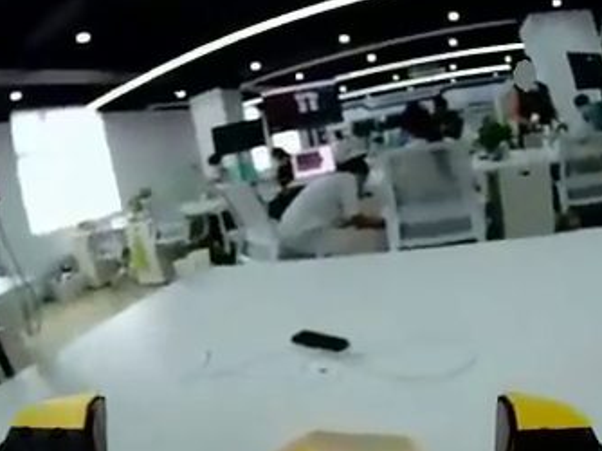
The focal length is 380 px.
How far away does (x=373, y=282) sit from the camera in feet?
2.975

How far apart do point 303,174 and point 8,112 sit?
4.236 metres

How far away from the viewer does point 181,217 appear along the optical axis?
12.860 feet

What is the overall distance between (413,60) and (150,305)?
5.102 meters

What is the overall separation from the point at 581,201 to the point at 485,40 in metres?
3.455

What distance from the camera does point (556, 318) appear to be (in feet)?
1.712

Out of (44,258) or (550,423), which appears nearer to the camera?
(550,423)

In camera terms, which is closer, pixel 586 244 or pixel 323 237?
pixel 586 244

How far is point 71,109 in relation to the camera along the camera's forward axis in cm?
484.8

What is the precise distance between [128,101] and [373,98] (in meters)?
3.861

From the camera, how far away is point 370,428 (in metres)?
0.418

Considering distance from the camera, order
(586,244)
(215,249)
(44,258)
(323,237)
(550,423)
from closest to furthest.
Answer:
(550,423)
(586,244)
(323,237)
(215,249)
(44,258)

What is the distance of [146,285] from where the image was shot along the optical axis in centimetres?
410.7

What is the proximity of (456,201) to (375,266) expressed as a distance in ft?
3.493

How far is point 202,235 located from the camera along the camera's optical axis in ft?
12.723

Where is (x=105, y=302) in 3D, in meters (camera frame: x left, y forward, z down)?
(2.163, 3.786, 0.851)

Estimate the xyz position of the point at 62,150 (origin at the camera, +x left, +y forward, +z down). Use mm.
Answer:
(3460, 4693, -1080)

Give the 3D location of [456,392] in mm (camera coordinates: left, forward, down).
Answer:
(-204, 439, 219)

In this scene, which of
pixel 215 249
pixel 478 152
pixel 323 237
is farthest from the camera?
pixel 215 249

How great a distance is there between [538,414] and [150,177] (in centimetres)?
648.1

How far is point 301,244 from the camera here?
2.189 m

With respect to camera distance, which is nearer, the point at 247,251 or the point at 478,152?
the point at 247,251

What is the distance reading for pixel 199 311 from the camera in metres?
0.947
